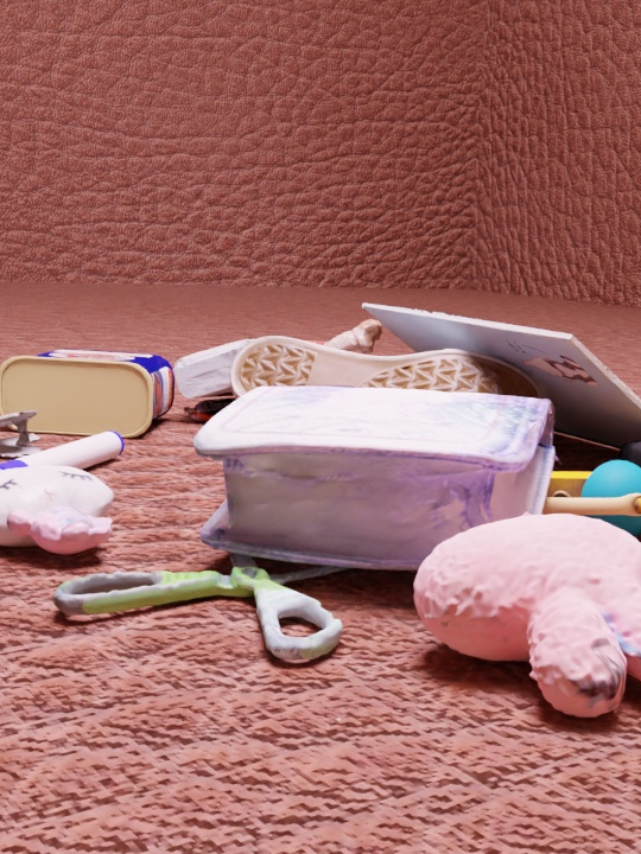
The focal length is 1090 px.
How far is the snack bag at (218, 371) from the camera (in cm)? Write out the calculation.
Opposite edges: (174, 364), (266, 338)
True size ≈ 8.5 cm
Size in pixels = sqrt((266 - 174)^2 + (364 - 338)^2) = 96 px
Distance = focal length * true size / size in pixels = 1090 * 8.5 / 96 = 96.5 cm
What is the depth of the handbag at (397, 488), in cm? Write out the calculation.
Opposite edges: (194, 447), (552, 467)
True size ≈ 17.5 cm
Size in pixels = sqrt((552 - 194)^2 + (467 - 447)^2) = 359 px
Distance = focal length * true size / size in pixels = 1090 * 17.5 / 359 = 53.1 cm
